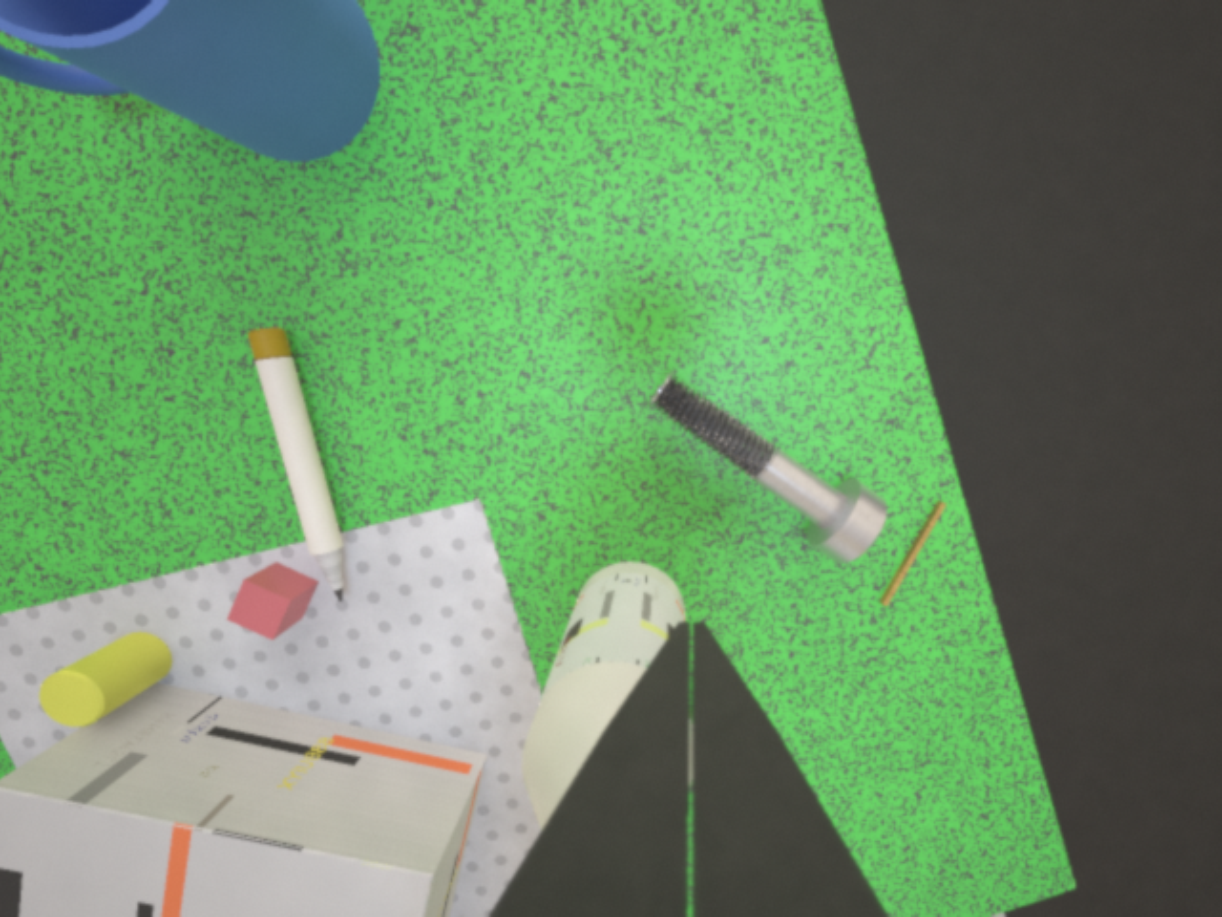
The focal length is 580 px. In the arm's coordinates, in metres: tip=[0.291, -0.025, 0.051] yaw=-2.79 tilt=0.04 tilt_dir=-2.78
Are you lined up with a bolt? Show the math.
Bolt: pixel (831, 509)
Going straight down, the gripper lands at: (682, 506)
Error right in the picture ≈ 0.069 m
Error up in the picture ≈ 0.007 m
Picture right, in the arm's axes = (cos(yaw), sin(yaw)) = (cos(-2.79), sin(-2.79)) = (-0.939, -0.344)
Picture up, in the arm's axes = (-sin(yaw), cos(yaw)) = (0.344, -0.939)
Move = error right × picture right + error up × picture up = 0.069 × (-0.939, -0.344) + 0.007 × (0.344, -0.939) = (-0.062, -0.030) m
Goal = tip + move = (0.291, -0.025) + (-0.062, -0.030) = (0.229, -0.055) m
Distance to move = √((-0.062)² + (-0.030)²) = 0.069 m
Lined up (within 0.02 m)? 0.069 ≥ 0.02, so no
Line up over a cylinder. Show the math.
Cylinder: pixel (105, 679)
Going straight down, the gripper lands at: (682, 506)
Error right in the picture ≈ -0.264 m
Error up in the picture ≈ -0.070 m
Picture right, in the arm's axes = (cos(yaw), sin(yaw)) = (cos(-2.79), sin(-2.79)) = (-0.939, -0.344)
Picture up, in the arm's axes = (-sin(yaw), cos(yaw)) = (0.344, -0.939)
Move = error right × picture right + error up × picture up = -0.264 × (-0.939, -0.344) + (-0.070) × (0.344, -0.939) = (0.224, 0.157) m
Goal = tip + move = (0.291, -0.025) + (0.224, 0.157) = (0.515, 0.132) m
Distance to move = √(0.224² + 0.157²) = 0.274 m
Lined up already (within 0.02 m)? 0.274 ≥ 0.02, so no
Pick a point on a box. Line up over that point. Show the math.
Box: pixel (230, 816)
Going straight down, the gripper lands at: (682, 506)
Error right in the picture ≈ -0.191 m
Error up in the picture ≈ -0.114 m
Picture right, in the arm's axes = (cos(yaw), sin(yaw)) = (cos(-2.79), sin(-2.79)) = (-0.939, -0.344)
Picture up, in the arm's axes = (-sin(yaw), cos(yaw)) = (0.344, -0.939)
Move = error right × picture right + error up × picture up = -0.191 × (-0.939, -0.344) + (-0.114) × (0.344, -0.939) = (0.140, 0.173) m
Goal = tip + move = (0.291, -0.025) + (0.140, 0.173) = (0.431, 0.148) m
Distance to move = √(0.140² + 0.173²) = 0.223 m
Lined up already (within 0.02 m)? 0.223 ≥ 0.02, so no
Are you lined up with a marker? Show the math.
Marker: pixel (298, 451)
Going straight down, the gripper lands at: (682, 506)
Error right in the picture ≈ -0.178 m
Error up in the picture ≈ 0.032 m
Picture right, in the arm's axes = (cos(yaw), sin(yaw)) = (cos(-2.79), sin(-2.79)) = (-0.939, -0.344)
Picture up, in the arm's axes = (-sin(yaw), cos(yaw)) = (0.344, -0.939)
Move = error right × picture right + error up × picture up = -0.178 × (-0.939, -0.344) + 0.032 × (0.344, -0.939) = (0.178, 0.031) m
Goal = tip + move = (0.291, -0.025) + (0.178, 0.031) = (0.469, 0.006) m
Distance to move = √(0.178² + 0.031²) = 0.181 m
Lined up (within 0.02 m)? 0.181 ≥ 0.02, so no
